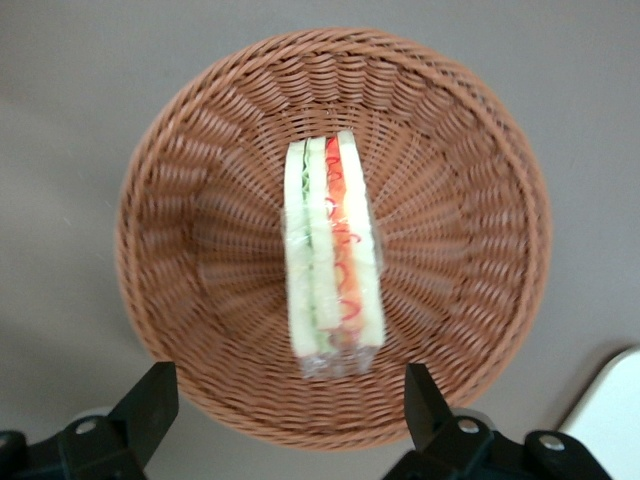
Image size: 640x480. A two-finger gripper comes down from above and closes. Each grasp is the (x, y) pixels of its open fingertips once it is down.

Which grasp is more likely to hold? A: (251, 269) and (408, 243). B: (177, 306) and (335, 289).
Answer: A

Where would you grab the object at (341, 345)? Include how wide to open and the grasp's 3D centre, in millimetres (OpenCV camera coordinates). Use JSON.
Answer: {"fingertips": [[269, 297], [396, 262]], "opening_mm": 74, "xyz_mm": [5, 20, 216]}

